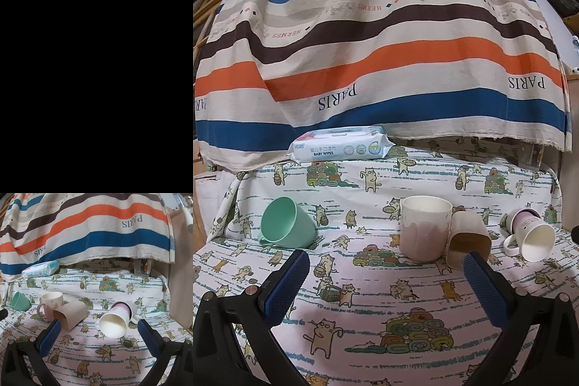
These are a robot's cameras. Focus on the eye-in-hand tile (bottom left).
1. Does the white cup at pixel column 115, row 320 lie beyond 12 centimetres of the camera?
Yes.
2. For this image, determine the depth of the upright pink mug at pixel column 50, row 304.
26.6 centimetres.
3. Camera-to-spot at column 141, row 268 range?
34.3 centimetres.
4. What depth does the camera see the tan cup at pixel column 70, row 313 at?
24.8 centimetres.
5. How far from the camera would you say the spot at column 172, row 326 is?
23.3 centimetres.
